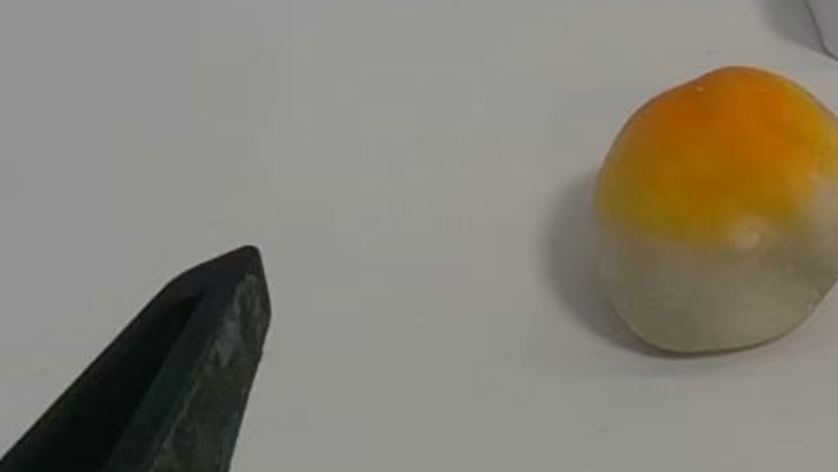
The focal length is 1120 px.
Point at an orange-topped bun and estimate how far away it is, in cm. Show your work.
Location: (728, 204)
Endpoints: (632, 335), (811, 96)
Apparent span = sqrt((811 - 632)^2 + (335 - 96)^2) = 299 px
True span: about 6.2 cm
Distance = focal length * true span / apparent span = 1120 * 6.2 / 299 = 23.2 cm
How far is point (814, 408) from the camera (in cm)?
22.5
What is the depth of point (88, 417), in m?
0.093
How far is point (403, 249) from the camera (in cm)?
25.9
